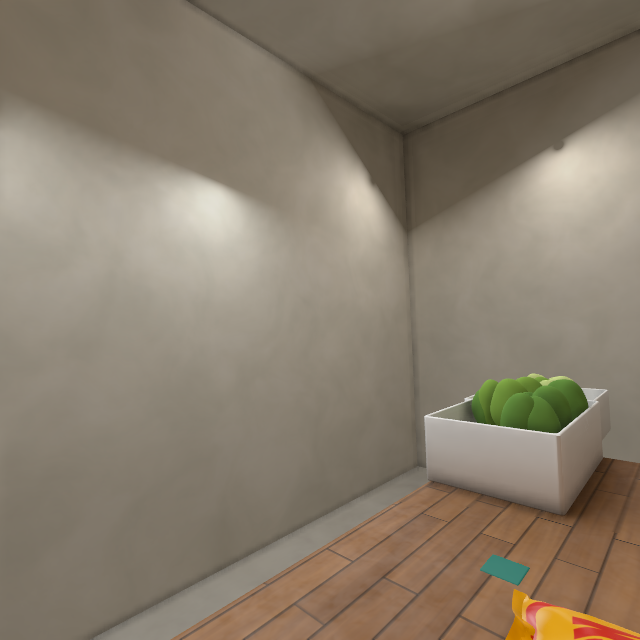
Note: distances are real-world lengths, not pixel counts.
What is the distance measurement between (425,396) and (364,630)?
2.661 metres

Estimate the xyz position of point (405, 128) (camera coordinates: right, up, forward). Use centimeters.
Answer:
(68.2, 152.8, 305.6)

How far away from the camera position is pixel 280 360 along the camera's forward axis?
6.961ft

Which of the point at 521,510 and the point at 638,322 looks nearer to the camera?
the point at 521,510

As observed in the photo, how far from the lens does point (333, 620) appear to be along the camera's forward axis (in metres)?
0.504

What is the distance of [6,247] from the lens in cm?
129.8

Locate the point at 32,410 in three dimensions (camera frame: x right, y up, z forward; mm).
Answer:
(-995, -313, 1326)

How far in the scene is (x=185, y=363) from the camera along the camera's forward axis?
172.9 cm

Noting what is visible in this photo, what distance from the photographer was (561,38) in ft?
7.068

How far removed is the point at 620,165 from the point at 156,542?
303.9 centimetres

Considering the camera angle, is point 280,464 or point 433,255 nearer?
point 280,464

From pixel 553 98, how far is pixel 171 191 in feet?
7.790

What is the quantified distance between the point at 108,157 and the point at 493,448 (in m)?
1.698

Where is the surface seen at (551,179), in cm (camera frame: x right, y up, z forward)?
(145.4, 88.2, 240.6)

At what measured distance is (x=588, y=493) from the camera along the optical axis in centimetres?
85.1

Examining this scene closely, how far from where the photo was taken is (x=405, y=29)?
204.7 centimetres

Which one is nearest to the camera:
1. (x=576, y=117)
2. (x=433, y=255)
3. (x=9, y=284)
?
(x=9, y=284)

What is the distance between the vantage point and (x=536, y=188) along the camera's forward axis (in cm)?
246.5

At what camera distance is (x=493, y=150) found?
2.652 metres

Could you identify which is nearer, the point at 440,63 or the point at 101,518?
the point at 101,518

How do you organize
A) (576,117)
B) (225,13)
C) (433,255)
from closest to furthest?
(225,13), (576,117), (433,255)

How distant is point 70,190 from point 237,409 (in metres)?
1.170

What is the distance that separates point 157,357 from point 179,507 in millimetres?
666
